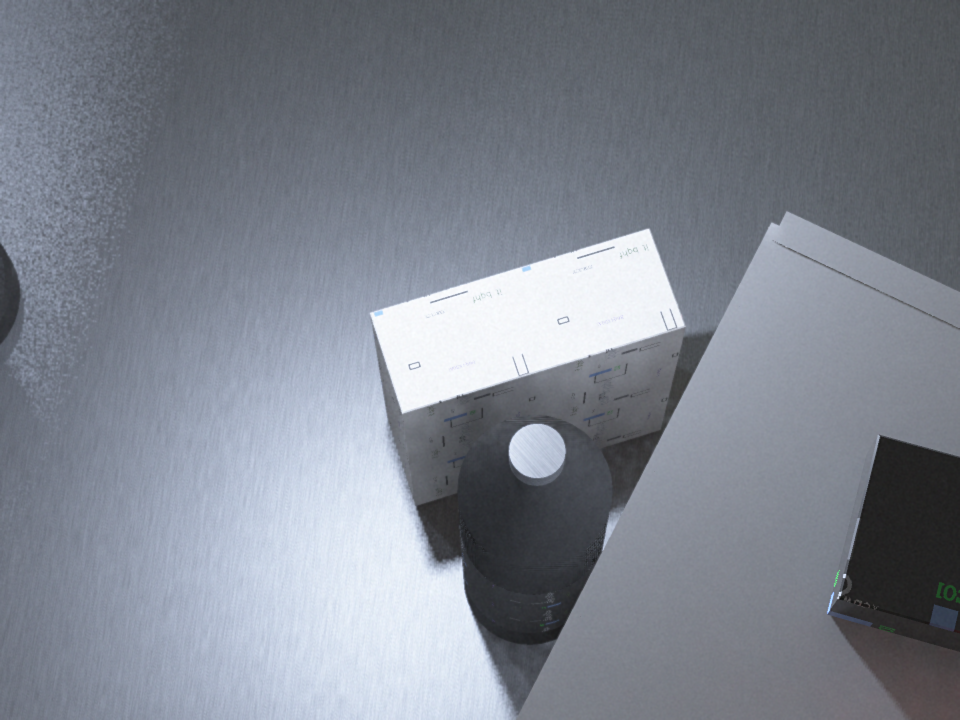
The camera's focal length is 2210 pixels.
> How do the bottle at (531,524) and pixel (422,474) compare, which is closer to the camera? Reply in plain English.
I'd say the bottle at (531,524).
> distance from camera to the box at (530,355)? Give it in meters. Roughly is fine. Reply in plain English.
I'd estimate 1.3 m.
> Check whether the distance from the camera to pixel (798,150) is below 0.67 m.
no
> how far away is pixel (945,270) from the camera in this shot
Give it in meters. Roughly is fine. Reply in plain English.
About 1.5 m from the camera.
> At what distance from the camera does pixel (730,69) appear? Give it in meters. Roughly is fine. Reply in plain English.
Close to 1.6 m.
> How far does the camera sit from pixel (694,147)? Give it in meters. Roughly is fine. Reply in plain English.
Depth: 1.6 m.
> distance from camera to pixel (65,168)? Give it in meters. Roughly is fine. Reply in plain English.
The camera is 1.6 m from pixel (65,168).
